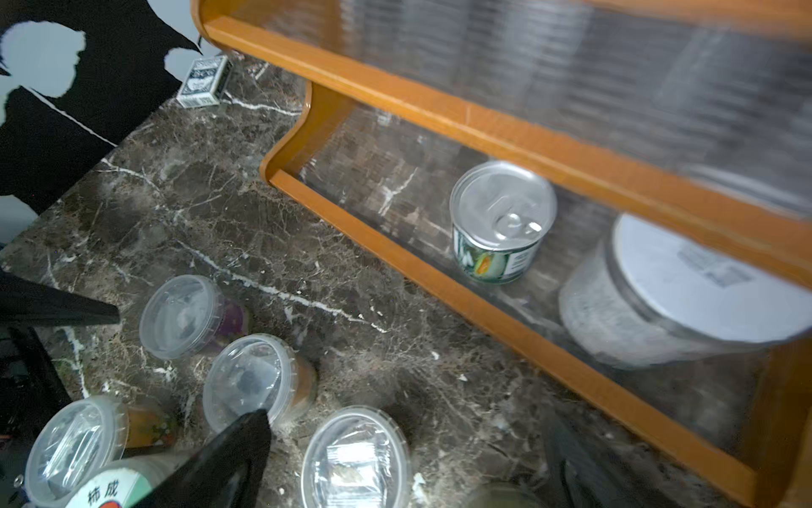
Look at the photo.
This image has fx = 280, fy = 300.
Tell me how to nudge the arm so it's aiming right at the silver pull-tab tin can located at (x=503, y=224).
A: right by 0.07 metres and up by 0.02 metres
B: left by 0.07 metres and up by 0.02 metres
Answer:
A
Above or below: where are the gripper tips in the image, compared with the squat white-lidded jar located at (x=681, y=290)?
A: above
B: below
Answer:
B
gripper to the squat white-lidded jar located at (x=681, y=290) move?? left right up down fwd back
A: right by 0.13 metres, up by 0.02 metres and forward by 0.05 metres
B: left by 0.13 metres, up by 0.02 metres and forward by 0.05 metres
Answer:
A
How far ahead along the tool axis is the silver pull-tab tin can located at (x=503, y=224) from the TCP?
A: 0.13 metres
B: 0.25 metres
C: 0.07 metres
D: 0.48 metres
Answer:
A
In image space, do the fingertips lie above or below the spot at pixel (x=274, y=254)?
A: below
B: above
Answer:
A
